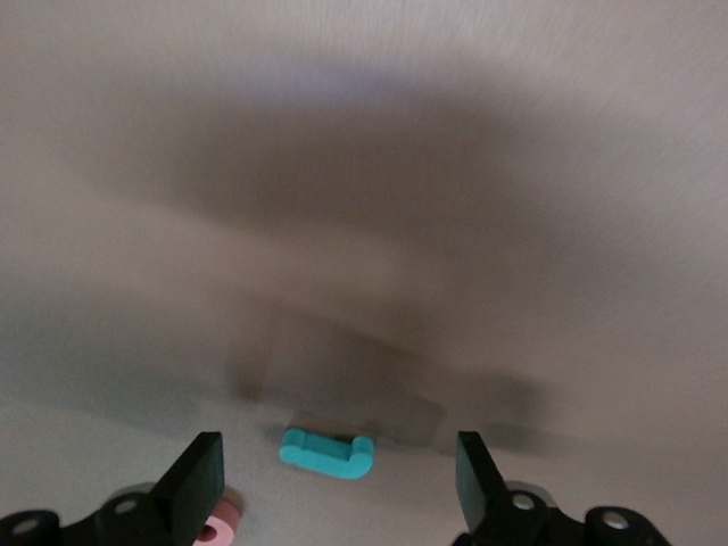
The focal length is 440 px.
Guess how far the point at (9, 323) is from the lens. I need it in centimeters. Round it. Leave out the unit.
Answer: 14
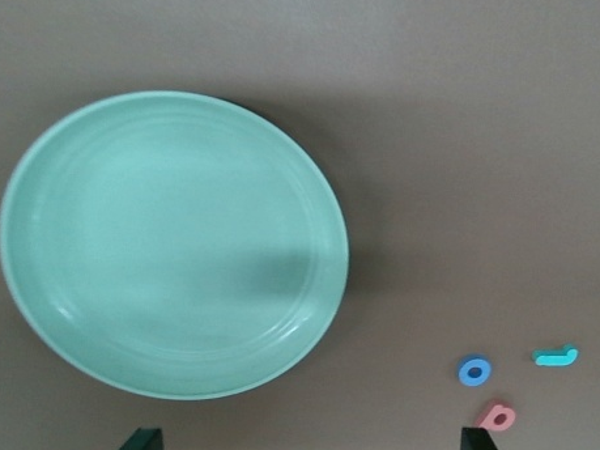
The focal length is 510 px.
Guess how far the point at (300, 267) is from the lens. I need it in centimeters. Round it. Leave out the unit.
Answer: 33
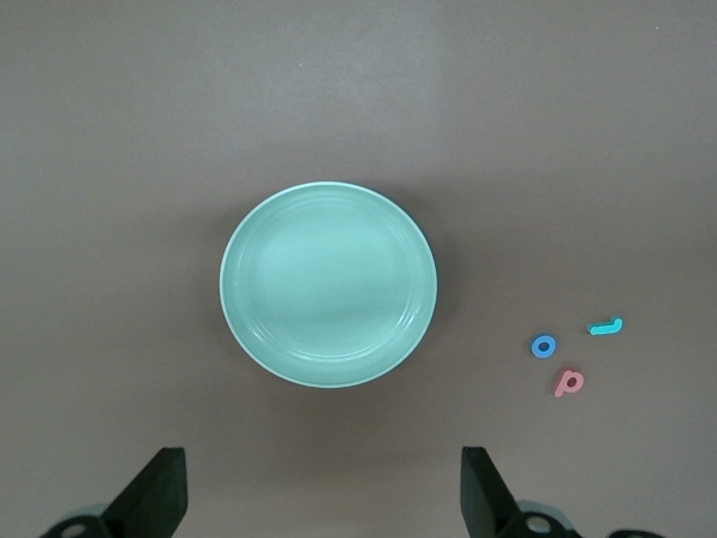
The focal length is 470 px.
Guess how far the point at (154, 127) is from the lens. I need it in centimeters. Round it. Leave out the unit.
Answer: 40
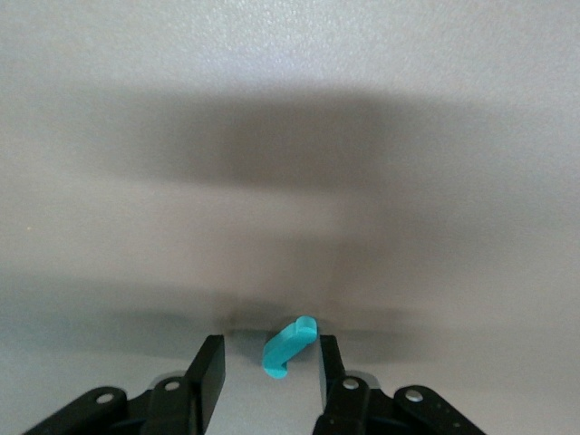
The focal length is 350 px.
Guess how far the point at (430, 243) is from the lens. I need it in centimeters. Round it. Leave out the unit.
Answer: 14
